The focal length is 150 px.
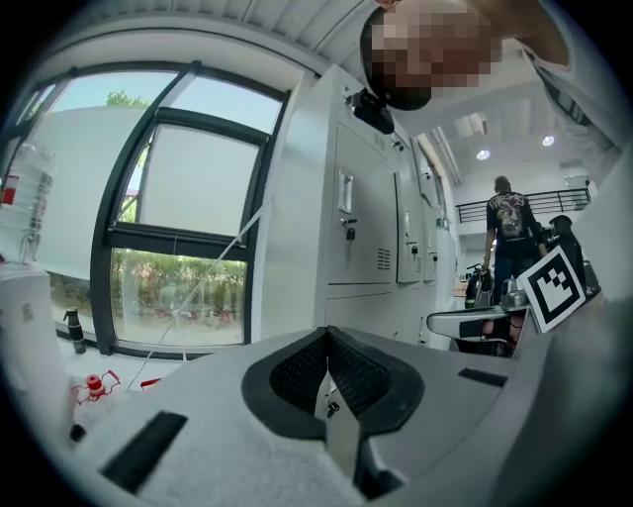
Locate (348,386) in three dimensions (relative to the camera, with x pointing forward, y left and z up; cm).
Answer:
(7.6, -1.8, -8.5)

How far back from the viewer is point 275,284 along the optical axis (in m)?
0.474

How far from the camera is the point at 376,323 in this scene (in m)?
0.391

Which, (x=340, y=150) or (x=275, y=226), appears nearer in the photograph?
(x=340, y=150)

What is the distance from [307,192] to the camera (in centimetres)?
35.6

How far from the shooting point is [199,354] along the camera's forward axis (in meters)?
0.647

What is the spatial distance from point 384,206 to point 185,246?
955mm

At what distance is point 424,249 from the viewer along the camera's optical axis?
0.625 m

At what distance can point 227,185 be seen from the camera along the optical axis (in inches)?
32.48

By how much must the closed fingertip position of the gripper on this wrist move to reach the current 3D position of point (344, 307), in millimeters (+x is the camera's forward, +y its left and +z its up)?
(211, -48, -67)

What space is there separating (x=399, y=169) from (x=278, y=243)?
0.563m

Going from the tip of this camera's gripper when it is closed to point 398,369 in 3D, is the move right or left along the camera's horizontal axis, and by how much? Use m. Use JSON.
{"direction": "right", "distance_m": 0.027}

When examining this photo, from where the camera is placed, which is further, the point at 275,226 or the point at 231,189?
the point at 231,189

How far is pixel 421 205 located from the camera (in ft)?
2.116

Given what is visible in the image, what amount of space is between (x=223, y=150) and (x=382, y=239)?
1136 mm

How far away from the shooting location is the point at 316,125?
37.2cm

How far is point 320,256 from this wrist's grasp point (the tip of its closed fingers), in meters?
0.185

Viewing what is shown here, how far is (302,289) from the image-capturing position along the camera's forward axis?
0.319 metres

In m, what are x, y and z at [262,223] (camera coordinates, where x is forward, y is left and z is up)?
(0.797, 0.319, 0.170)

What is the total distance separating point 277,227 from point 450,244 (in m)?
1.112

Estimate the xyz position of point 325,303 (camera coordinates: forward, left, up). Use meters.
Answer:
(0.292, -0.012, -0.100)

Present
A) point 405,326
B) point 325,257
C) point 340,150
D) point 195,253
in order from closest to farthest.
point 325,257 → point 340,150 → point 405,326 → point 195,253

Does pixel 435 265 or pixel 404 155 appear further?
pixel 435 265

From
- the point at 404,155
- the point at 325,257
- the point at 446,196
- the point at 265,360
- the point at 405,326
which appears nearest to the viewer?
the point at 265,360

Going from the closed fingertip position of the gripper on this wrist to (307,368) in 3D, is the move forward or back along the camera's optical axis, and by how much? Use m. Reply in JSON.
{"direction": "back", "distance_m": 0.031}

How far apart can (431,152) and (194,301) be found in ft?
20.525

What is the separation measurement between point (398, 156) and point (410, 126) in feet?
4.886
